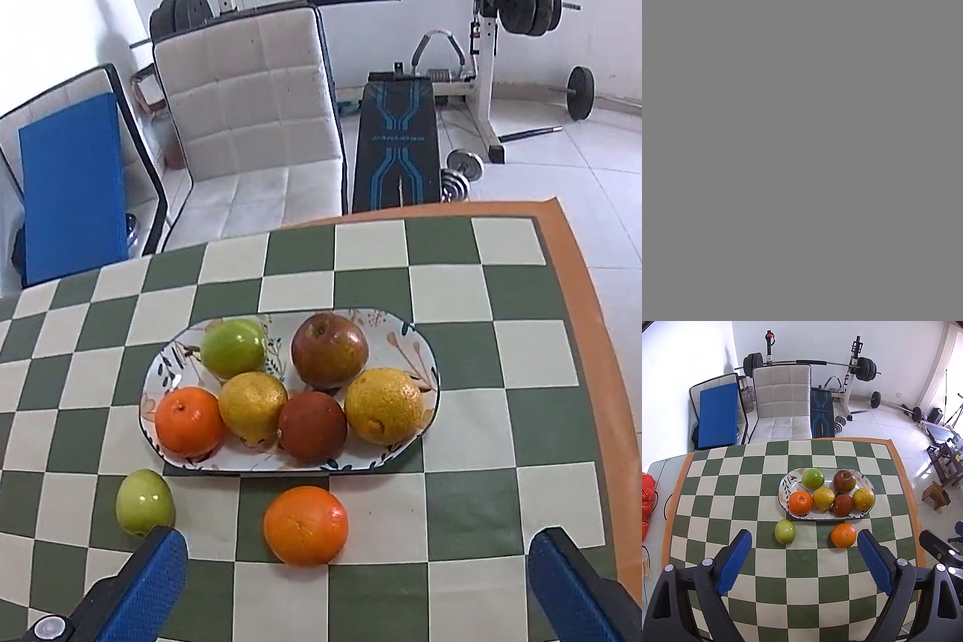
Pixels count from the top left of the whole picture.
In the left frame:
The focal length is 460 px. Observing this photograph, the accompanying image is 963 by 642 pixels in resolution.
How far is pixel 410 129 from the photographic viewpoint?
1.598 meters

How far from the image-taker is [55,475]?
0.419m

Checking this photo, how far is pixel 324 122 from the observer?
1047 mm

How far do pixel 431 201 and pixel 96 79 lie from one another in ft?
3.491

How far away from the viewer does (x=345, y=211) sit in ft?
3.416

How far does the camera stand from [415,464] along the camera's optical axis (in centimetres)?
36.7

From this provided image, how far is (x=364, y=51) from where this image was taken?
1.892m

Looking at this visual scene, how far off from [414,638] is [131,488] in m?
0.265

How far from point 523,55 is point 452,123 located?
1.867 feet

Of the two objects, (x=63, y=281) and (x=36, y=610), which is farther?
(x=63, y=281)

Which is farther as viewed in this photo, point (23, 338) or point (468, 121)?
point (468, 121)

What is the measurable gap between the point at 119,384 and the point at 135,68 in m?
1.907

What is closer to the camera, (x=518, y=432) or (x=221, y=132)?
(x=518, y=432)

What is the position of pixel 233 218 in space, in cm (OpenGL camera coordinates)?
(-20.7, 24.6, -106.4)

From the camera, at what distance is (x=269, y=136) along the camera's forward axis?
1.087 metres

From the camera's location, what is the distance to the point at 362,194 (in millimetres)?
1498

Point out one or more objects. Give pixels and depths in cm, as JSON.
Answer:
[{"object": "loose green apple", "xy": [144, 501], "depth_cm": 34.3}, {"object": "oval patterned plate", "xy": [404, 339], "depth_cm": 41.4}, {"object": "loose orange", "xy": [304, 523], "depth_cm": 30.9}]

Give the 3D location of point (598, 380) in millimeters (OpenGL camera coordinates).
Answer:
(265, -47, -380)
